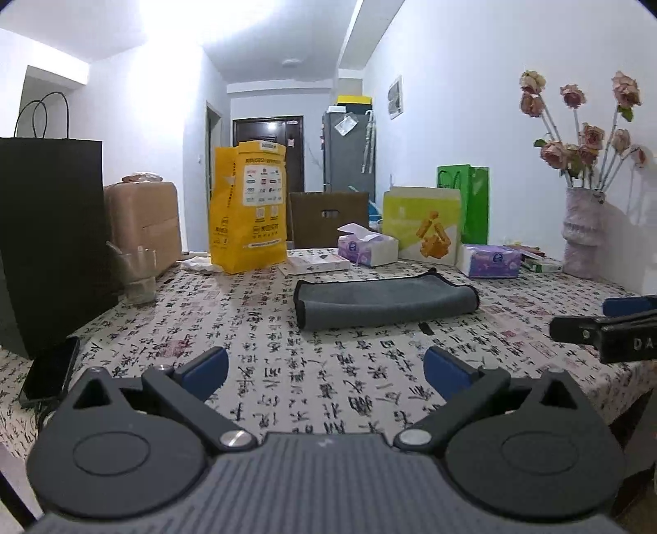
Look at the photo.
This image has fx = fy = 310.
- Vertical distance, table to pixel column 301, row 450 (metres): 0.145
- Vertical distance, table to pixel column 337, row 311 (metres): 0.025
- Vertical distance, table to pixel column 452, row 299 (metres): 0.027
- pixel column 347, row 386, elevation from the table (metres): 0.000
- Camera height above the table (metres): 0.195
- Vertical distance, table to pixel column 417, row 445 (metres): 0.144
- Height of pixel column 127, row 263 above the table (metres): 0.081
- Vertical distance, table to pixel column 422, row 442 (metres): 0.144
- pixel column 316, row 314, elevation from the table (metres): 0.025
